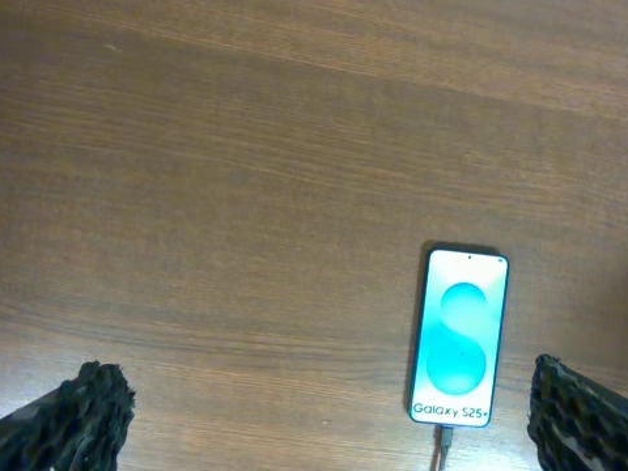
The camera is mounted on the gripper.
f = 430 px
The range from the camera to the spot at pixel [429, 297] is 37.6 cm.
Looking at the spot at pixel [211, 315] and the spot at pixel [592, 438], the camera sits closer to the spot at pixel [592, 438].
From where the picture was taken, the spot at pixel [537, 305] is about 38.7 cm away.
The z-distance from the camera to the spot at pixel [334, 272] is 38.1 cm.
